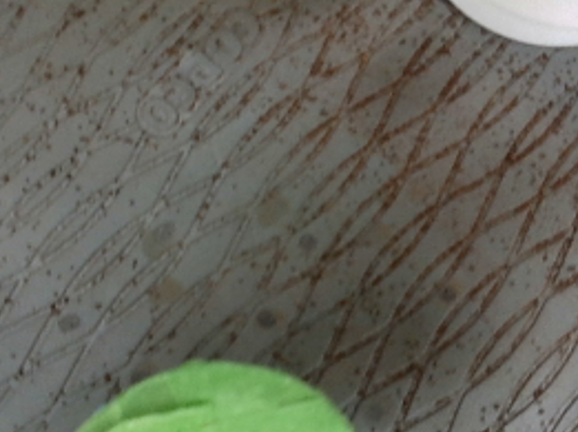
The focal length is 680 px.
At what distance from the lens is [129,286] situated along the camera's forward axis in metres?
0.144

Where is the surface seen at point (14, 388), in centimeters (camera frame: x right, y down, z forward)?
(-5.6, 3.5, 13.8)

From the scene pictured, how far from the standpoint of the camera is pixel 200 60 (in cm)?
15.3

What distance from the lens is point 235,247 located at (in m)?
0.146

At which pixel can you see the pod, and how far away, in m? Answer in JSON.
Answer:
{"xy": [213, 430], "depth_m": 0.103}

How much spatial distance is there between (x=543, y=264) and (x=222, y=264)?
0.228 feet

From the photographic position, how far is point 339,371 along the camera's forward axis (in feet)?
0.467

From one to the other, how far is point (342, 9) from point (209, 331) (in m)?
0.078

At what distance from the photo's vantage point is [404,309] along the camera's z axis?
14.5cm

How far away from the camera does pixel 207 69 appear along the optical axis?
0.153 metres

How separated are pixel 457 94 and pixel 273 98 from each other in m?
0.041

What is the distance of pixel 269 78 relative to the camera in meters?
0.153

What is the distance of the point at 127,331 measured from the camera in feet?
0.465

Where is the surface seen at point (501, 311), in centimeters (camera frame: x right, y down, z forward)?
(4.6, 2.0, 14.6)

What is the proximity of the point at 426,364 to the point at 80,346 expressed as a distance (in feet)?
0.238
